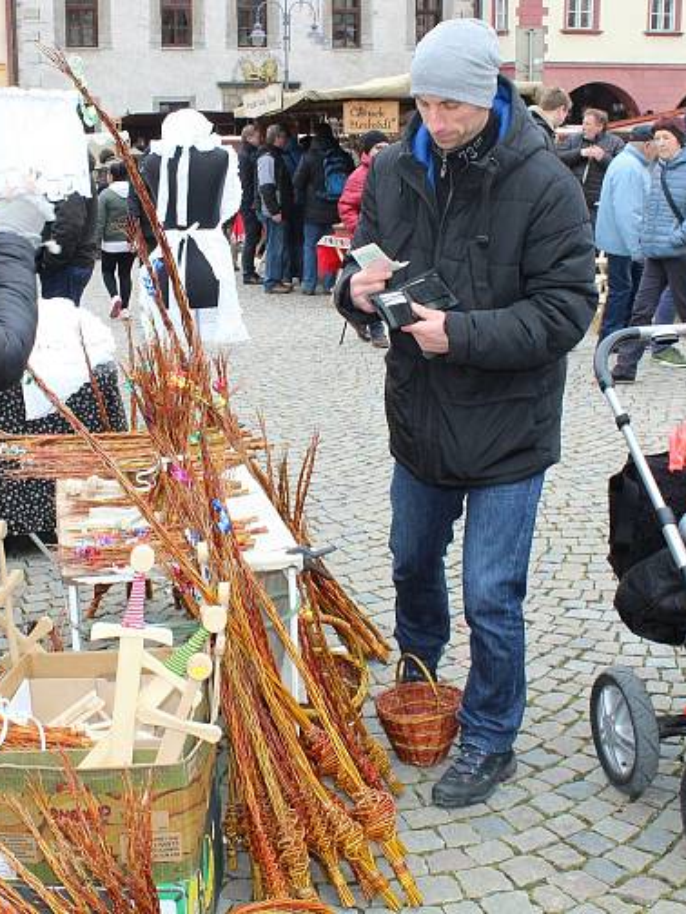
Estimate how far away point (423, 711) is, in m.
3.795
